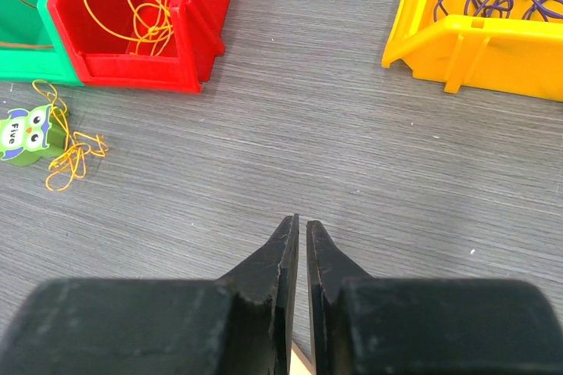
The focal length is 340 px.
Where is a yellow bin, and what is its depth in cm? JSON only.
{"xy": [555, 60], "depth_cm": 20.8}
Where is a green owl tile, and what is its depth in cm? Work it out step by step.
Location: (30, 136)
Endpoints: (22, 109), (30, 163)
Apparent span = sqrt((30 - 22)^2 + (163 - 109)^2) = 55 px
Actual span: about 5.4 cm
Distance from the camera = focal length * actual span / apparent span = 340 * 5.4 / 55 = 33.4 cm
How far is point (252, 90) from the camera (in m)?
0.308
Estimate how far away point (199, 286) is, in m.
0.034
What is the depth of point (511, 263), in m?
0.234
